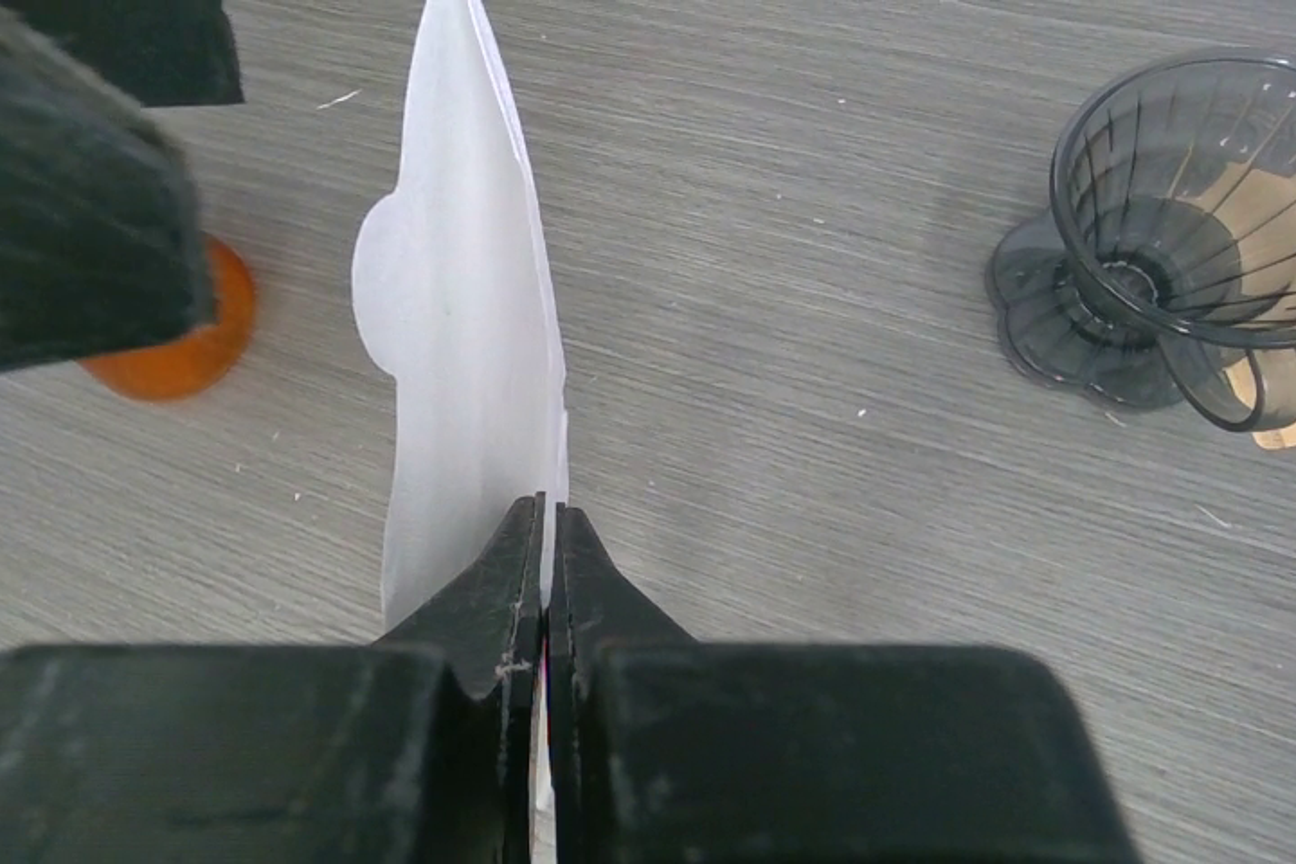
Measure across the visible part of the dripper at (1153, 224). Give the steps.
True size ≈ 12.3 cm
Edge pixels: (1153, 63), (1153, 405)
Size in the image = 405 − 63 = 342 px
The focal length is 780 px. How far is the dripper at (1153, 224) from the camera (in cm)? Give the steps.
Distance from the camera = focal length × true size ÷ size in the image = 780 × 12.3 ÷ 342 = 28.1 cm
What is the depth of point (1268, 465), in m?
0.293
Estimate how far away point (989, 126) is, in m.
0.350
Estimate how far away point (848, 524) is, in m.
0.313
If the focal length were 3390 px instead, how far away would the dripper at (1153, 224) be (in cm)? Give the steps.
Distance from the camera = focal length × true size ÷ size in the image = 3390 × 12.3 ÷ 342 = 121.9 cm
